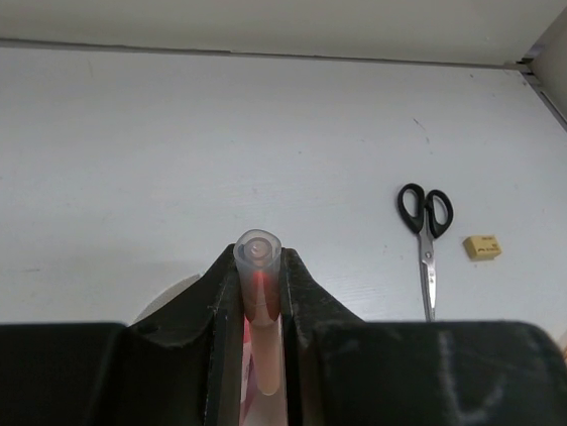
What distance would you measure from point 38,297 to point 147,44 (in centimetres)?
33.9

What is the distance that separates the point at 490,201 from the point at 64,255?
1.491 feet

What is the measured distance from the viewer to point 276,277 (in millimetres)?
127

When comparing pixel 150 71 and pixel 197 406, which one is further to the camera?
pixel 150 71

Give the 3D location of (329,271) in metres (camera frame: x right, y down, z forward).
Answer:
(0.043, 0.054, 0.368)

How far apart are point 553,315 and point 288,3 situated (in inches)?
18.19

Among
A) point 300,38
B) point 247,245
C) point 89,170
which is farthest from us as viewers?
point 300,38

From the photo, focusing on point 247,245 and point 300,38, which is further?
point 300,38

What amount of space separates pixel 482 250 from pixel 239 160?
0.889ft

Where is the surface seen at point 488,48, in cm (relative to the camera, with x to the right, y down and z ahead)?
(33.2, -26.5, 63.5)

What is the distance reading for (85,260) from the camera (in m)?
0.320

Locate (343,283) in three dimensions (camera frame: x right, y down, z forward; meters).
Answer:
(0.055, 0.065, 0.365)

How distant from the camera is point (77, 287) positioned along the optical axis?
30.8 cm

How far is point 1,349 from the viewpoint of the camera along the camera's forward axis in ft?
0.108

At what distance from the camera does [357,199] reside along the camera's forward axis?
42.3 centimetres

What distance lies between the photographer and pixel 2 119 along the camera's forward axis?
0.375 meters

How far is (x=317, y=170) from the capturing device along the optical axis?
1.419ft

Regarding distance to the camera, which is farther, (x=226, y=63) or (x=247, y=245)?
(x=226, y=63)

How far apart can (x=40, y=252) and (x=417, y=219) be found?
13.94 inches

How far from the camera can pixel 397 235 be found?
40.9 centimetres

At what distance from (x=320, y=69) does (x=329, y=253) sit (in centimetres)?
28.0

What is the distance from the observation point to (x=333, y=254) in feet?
1.243

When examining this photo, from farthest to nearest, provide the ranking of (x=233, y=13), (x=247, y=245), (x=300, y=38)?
(x=300, y=38) > (x=233, y=13) > (x=247, y=245)
